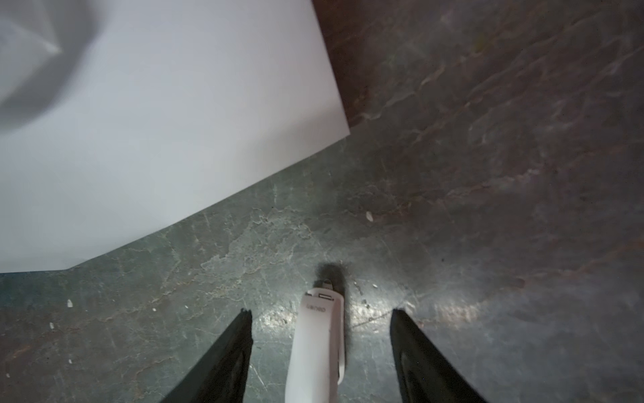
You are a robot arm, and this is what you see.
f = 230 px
The small white stapler at pixel (318,345) lies at roughly 118 millimetres from the camera.
Measured point to point, the point at (163,357) and the point at (414,25) are 300 millimetres apart.
From the camera's viewpoint, the closer of the point at (414,25) and the point at (230,218) is the point at (414,25).
